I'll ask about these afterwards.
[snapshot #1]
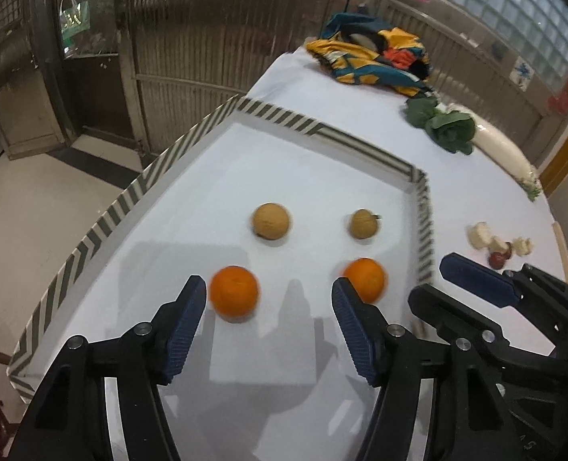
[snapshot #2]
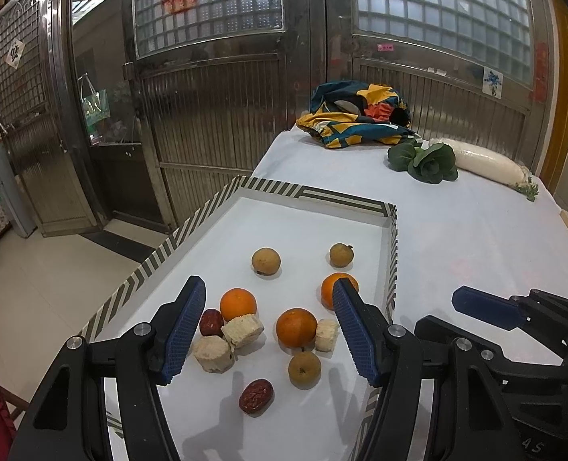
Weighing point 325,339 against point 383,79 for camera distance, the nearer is point 325,339.
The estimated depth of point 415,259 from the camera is 26.7 centimeters.
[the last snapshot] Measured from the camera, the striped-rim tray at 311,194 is 32.4 centimeters away.
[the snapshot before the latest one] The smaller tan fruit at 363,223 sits 19.1 centimeters from the camera.
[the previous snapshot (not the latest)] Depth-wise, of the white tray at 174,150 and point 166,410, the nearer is point 166,410.
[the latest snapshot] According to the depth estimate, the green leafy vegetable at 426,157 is 40.8 centimeters from the camera.
